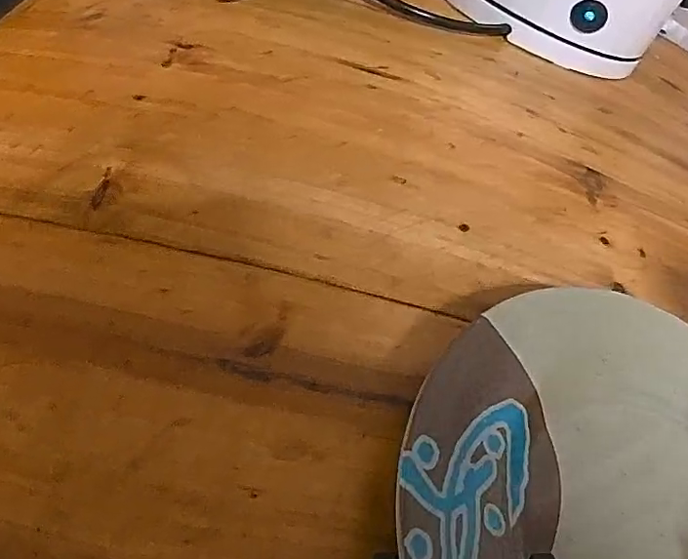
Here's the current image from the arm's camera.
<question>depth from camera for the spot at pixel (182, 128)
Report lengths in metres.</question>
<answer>around 0.195m</answer>
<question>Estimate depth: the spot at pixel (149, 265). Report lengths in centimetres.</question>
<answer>around 15.8cm</answer>
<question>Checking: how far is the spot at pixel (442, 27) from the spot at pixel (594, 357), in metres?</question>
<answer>around 0.209m</answer>
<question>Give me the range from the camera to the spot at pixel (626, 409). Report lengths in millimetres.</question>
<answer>around 153mm</answer>
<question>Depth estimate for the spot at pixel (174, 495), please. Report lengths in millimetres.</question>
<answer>around 122mm</answer>
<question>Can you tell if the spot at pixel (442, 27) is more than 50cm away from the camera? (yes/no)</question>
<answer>no</answer>
